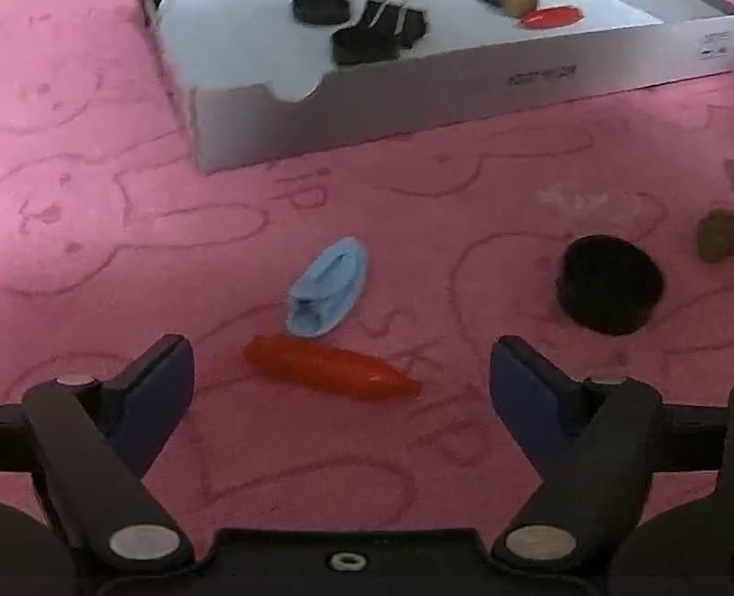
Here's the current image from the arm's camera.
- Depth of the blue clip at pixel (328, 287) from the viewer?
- 18.9 centimeters
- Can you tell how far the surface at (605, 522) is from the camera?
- 6.8 centimeters
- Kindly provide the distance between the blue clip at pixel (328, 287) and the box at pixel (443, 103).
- 10.9 centimeters
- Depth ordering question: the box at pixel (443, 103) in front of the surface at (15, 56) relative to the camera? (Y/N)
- Y
